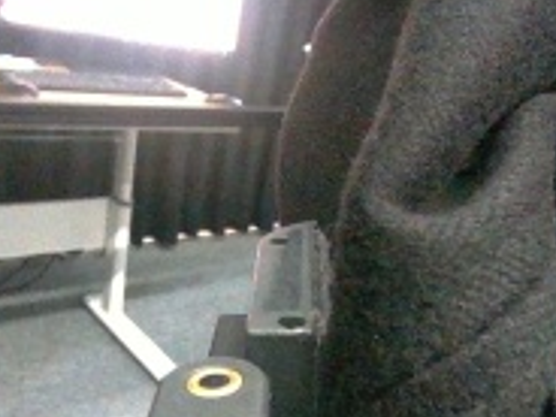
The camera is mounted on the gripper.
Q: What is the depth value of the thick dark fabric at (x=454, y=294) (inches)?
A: around 2.6 inches
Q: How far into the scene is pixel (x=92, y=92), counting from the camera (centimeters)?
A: around 142.0 centimeters
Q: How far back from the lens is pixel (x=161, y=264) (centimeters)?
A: around 242.5 centimeters
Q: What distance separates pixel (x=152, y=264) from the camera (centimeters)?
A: around 241.0 centimeters
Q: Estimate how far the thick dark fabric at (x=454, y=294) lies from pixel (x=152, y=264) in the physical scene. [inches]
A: around 94.4 inches
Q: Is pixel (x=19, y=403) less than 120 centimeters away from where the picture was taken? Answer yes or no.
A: no
